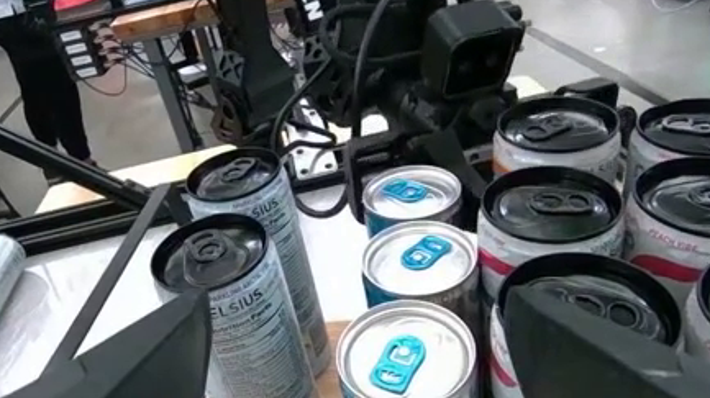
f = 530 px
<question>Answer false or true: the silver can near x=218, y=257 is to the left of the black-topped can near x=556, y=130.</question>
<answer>True</answer>
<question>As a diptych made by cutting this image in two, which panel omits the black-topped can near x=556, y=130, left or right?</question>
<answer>Left</answer>
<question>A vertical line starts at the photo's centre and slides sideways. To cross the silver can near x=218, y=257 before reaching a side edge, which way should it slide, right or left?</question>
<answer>Left</answer>
